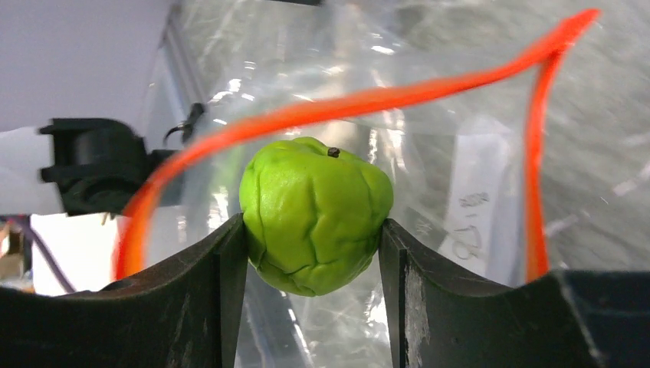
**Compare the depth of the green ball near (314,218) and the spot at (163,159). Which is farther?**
the spot at (163,159)

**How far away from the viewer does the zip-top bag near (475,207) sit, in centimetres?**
17.2 centimeters

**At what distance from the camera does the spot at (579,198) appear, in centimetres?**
14.0 centimeters

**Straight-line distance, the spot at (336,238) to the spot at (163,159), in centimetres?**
28.9 centimeters

